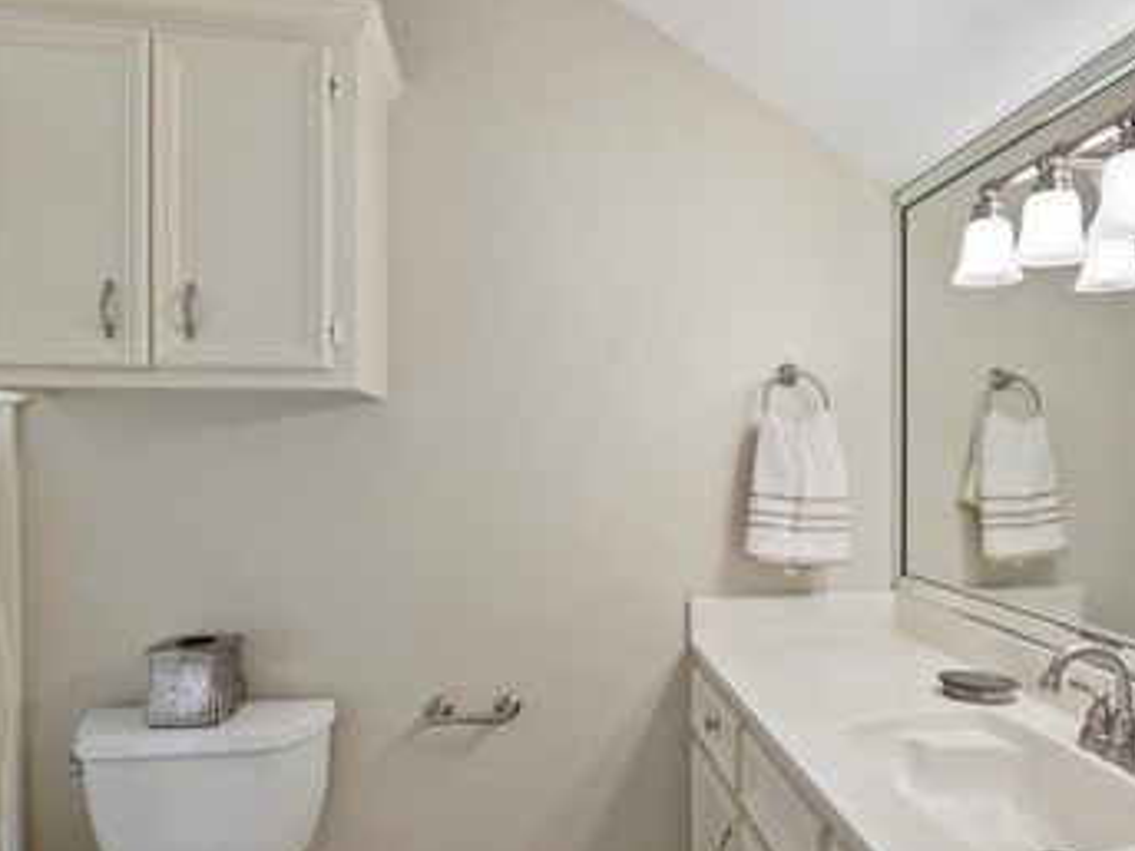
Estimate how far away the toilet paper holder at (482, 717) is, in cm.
180.4
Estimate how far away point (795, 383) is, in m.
1.924
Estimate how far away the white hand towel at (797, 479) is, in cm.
181.8
